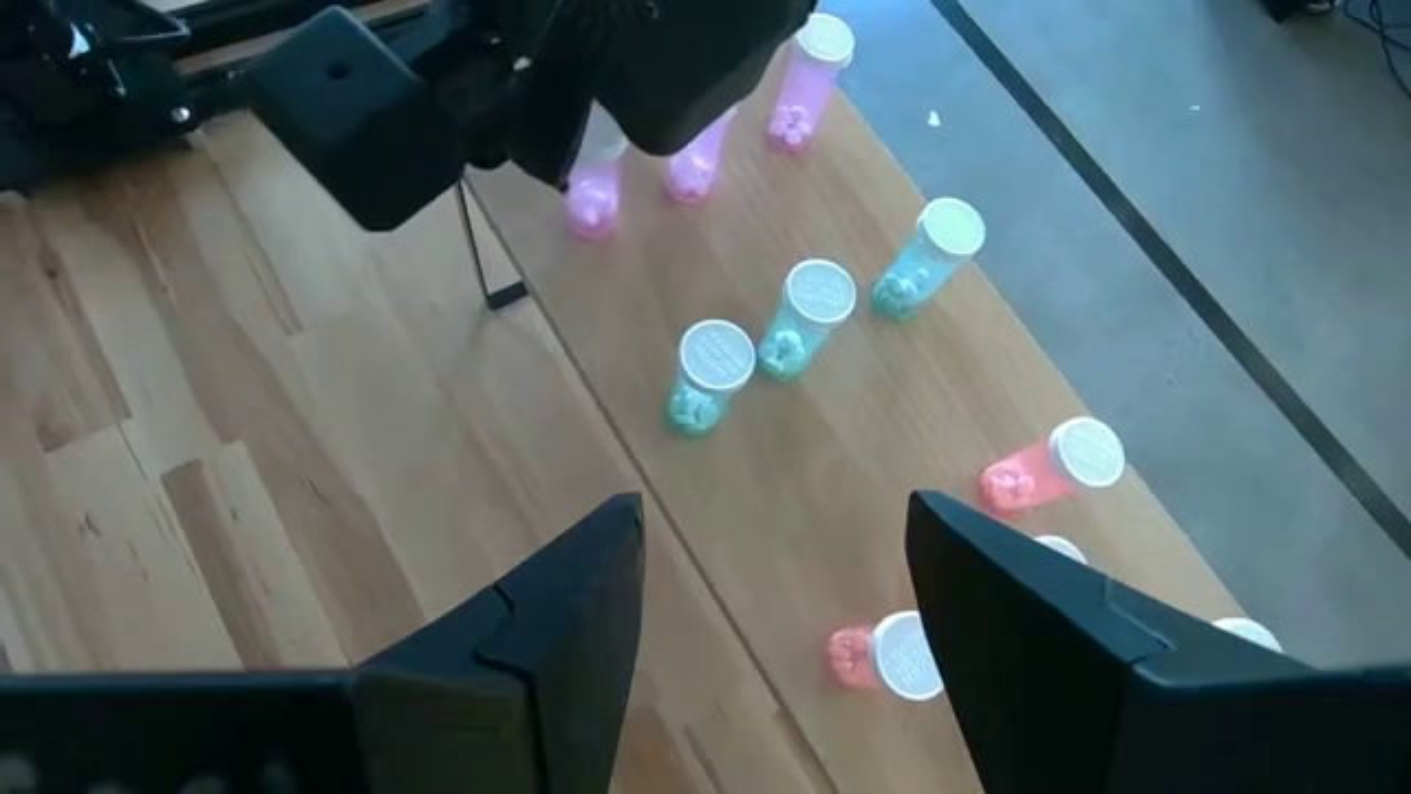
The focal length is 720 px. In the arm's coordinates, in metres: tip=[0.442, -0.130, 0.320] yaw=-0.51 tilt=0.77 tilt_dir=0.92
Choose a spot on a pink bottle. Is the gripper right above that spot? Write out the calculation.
Pink bottle: pixel (1074, 459)
Spot straight below the gripper: (661, 649)
Offset right in the image ≈ 0.134 m
Offset up in the image ≈ 0.055 m
Image right, in the arm's axes = (cos(yaw), sin(yaw)) = (cos(-0.51), sin(-0.51)) = (0.873, -0.488)
Image up, in the arm's axes = (-sin(yaw), cos(yaw)) = (0.488, 0.873)
Move = offset right × image right + offset up × image up = 0.134 × (0.873, -0.488) + 0.055 × (0.488, 0.873) = (0.144, -0.017) m
Target = tip + move = (0.442, -0.130) + (0.144, -0.017) = (0.586, -0.147) m
Length of the move = √(0.144² + (-0.017)²) = 0.145 m
Lined up (within 0.02 m)? 0.145 ≥ 0.02, so no
